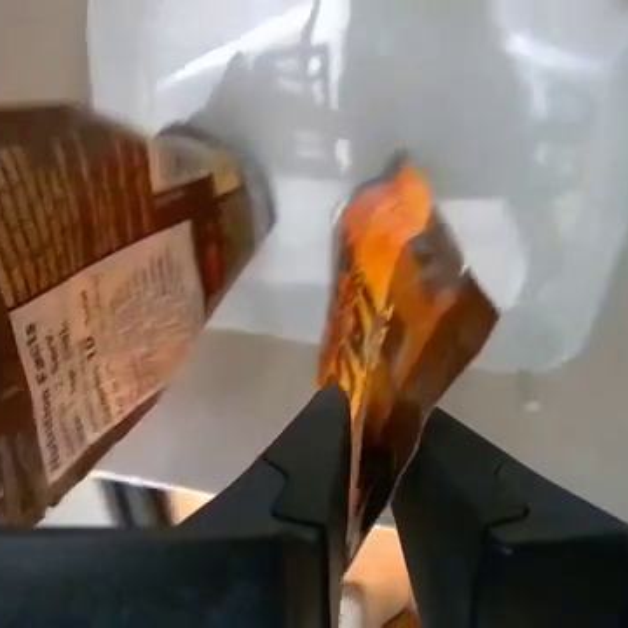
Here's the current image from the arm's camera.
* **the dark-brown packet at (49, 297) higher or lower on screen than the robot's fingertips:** Higher.
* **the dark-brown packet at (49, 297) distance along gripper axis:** 0.6 cm.
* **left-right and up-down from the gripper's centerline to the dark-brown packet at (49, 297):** Left by 6.1 cm and up by 2.3 cm.
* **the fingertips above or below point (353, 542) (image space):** Above.
